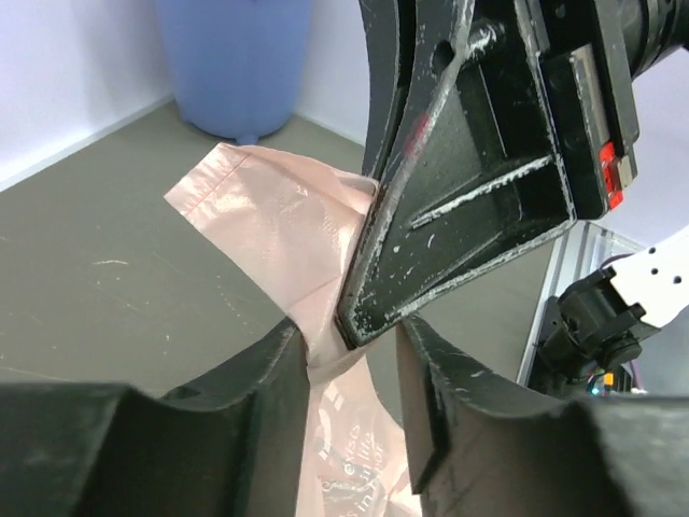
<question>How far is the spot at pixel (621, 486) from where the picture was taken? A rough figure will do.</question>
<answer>About 1 inch.</answer>
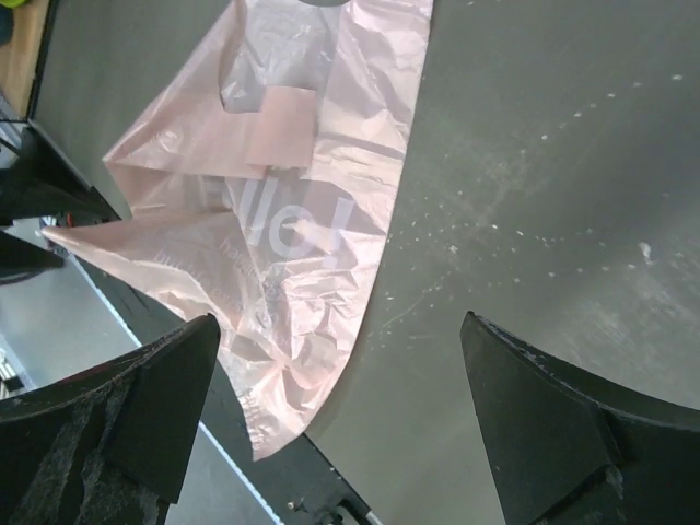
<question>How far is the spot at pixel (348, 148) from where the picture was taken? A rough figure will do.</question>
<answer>About 12 inches.</answer>
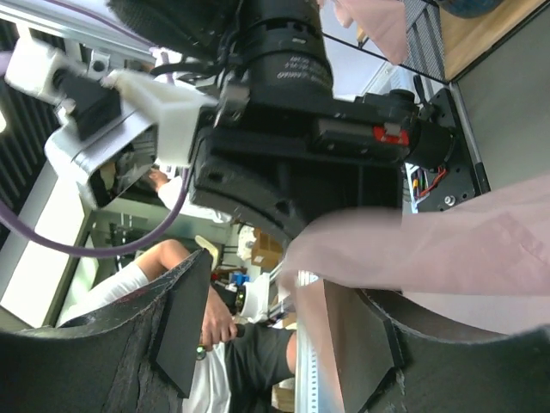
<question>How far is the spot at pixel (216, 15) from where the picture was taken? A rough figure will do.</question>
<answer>About 7 inches.</answer>
